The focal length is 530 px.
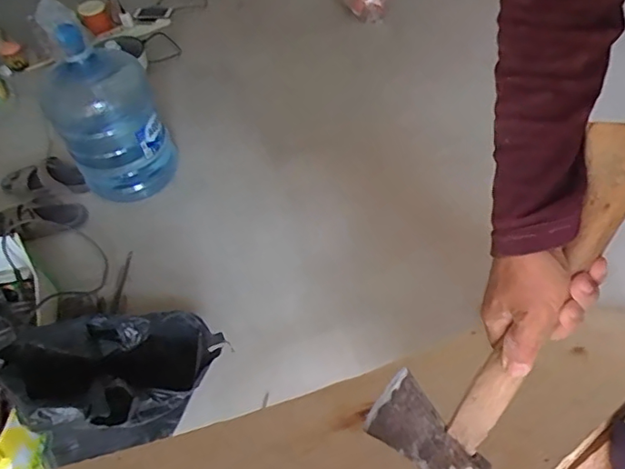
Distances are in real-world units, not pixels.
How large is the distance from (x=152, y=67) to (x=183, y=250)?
63.9 centimetres

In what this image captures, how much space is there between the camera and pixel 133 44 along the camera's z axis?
1662 millimetres

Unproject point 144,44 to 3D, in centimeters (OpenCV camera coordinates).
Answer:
(-53.5, -61.0, 170.4)

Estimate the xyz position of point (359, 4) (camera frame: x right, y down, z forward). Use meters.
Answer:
(0.170, -0.832, 1.895)

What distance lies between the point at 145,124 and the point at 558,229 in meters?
1.129

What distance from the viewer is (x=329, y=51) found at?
1736 millimetres

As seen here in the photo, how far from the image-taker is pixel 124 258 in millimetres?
1316

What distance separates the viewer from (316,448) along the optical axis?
20.69 inches

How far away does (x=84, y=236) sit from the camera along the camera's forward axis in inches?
49.90

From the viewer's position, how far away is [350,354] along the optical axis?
1.173 m

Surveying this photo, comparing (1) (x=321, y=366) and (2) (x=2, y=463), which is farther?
(1) (x=321, y=366)

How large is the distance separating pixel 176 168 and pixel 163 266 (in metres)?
0.269

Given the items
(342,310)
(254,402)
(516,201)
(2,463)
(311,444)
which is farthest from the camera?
(342,310)

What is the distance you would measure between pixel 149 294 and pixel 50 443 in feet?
1.492

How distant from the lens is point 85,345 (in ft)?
3.164

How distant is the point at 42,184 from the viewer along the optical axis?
1382 millimetres

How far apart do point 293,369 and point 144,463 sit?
693 mm

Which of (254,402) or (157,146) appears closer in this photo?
(254,402)

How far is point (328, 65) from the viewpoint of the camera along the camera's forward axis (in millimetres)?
1736

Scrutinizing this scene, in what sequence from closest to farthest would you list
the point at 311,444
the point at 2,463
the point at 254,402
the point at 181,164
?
the point at 311,444 < the point at 2,463 < the point at 254,402 < the point at 181,164

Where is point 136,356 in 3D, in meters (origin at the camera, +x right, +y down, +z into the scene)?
(-0.360, 0.251, 1.107)

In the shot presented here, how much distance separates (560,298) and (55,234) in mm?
1188

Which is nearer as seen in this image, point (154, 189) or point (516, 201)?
point (516, 201)
